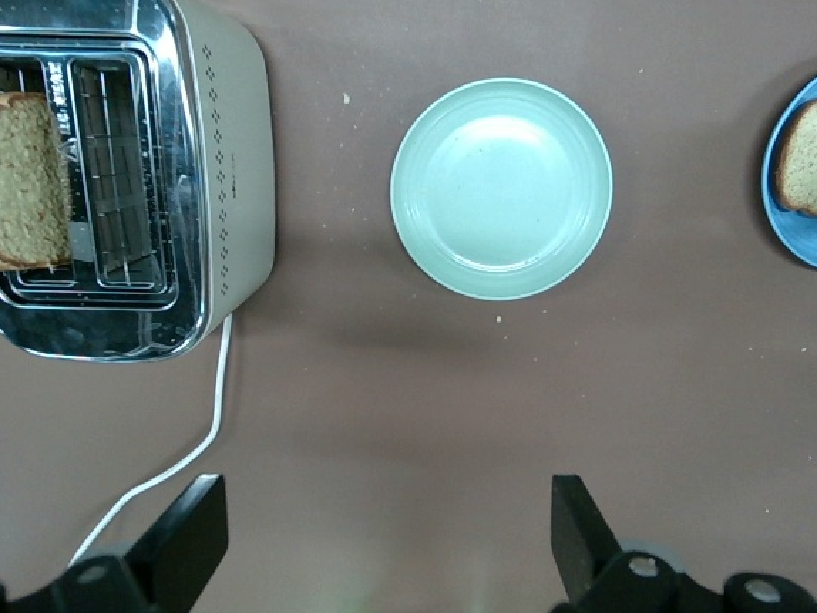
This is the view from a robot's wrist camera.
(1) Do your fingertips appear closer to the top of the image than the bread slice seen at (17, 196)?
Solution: No.
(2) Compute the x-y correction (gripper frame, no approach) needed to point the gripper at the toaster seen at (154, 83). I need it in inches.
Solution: 5.9 in to the left, then 6.4 in up.
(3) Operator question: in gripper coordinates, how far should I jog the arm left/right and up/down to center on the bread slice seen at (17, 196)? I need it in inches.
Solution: 9.3 in to the left, then 3.8 in up.
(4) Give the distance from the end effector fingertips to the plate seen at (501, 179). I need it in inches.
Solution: About 15.2 in.
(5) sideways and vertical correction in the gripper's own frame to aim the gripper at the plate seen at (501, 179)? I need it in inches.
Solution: 3.1 in to the right, then 4.8 in up.
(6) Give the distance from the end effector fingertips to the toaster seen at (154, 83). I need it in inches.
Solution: About 11.1 in.
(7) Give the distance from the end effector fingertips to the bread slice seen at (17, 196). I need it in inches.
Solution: About 12.1 in.
